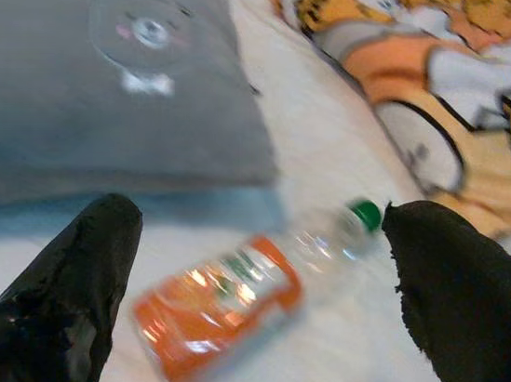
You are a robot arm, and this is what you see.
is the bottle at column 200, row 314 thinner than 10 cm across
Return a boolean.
True
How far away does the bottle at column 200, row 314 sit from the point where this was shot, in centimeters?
Its depth is about 22 cm.
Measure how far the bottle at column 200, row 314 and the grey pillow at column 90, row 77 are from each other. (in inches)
My estimate is 6 in.
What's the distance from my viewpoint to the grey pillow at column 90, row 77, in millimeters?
231 mm.
